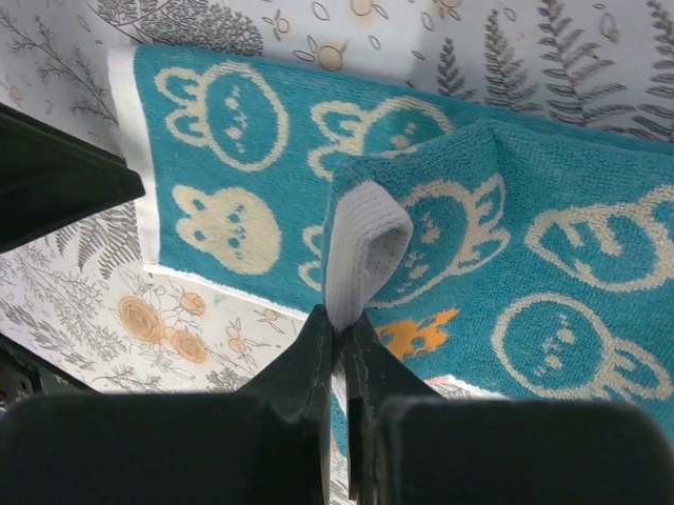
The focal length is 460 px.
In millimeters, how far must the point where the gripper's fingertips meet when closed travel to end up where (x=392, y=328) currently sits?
27

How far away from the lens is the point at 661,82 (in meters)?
0.15

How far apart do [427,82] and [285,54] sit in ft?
0.21

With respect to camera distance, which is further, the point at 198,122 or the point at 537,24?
the point at 198,122

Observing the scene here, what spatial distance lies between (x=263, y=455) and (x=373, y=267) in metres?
0.10

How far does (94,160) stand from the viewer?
0.21m

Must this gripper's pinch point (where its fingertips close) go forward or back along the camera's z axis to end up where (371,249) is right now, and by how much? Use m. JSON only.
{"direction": "back", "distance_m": 0.026}

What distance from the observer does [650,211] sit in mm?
143

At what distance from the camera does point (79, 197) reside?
0.706ft

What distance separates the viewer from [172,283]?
0.960 feet

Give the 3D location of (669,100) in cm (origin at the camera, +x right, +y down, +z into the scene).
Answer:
(11.3, -5.2, 15.3)

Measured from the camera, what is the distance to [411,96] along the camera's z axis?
0.17 meters

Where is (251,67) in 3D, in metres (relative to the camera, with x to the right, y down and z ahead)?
(-0.036, -0.079, 0.195)

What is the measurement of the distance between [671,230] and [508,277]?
0.183 ft

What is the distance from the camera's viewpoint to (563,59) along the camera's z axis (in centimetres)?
16.0

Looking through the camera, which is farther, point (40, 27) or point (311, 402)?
point (40, 27)

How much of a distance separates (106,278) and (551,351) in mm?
282

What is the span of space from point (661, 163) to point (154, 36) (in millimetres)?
217

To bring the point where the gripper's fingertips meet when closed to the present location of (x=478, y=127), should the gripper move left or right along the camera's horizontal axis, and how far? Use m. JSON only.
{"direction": "right", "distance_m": 0.045}

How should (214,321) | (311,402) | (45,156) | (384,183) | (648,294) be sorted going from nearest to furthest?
1. (311,402)
2. (384,183)
3. (648,294)
4. (45,156)
5. (214,321)

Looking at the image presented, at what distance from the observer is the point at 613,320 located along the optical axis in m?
0.17

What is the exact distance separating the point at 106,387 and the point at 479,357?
12.76 inches

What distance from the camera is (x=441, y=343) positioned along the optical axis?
0.641ft

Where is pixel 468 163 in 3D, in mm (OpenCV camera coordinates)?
(41, -28, 144)

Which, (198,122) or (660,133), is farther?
(198,122)

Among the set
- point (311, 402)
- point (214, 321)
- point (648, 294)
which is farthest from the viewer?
point (214, 321)

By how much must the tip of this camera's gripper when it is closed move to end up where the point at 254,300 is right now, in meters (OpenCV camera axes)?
(-0.048, 0.008, 0.111)
